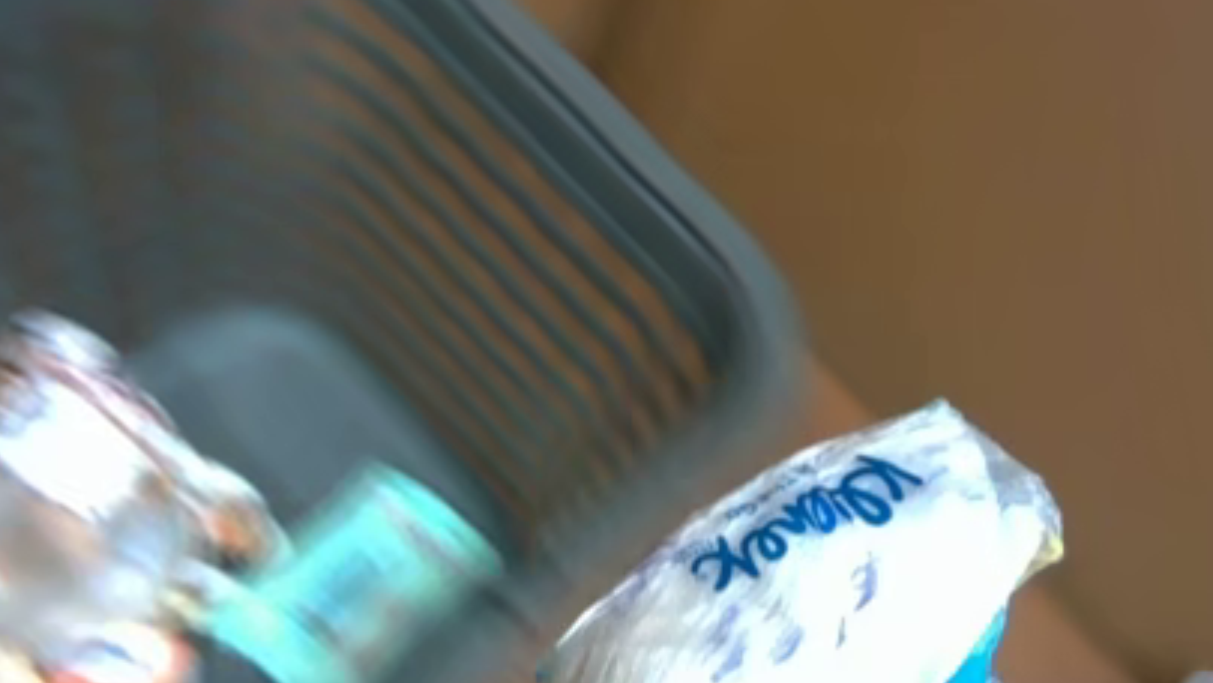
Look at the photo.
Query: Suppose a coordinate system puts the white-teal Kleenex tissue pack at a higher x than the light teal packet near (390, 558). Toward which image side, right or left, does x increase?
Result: Right
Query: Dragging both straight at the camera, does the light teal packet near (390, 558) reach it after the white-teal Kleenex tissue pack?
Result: Yes
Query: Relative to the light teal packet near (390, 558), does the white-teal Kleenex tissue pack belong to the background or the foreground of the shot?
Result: The foreground
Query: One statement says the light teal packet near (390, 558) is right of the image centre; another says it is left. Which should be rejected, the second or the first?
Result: The first
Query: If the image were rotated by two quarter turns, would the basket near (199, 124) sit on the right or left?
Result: Right
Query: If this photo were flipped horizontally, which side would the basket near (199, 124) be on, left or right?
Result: Right
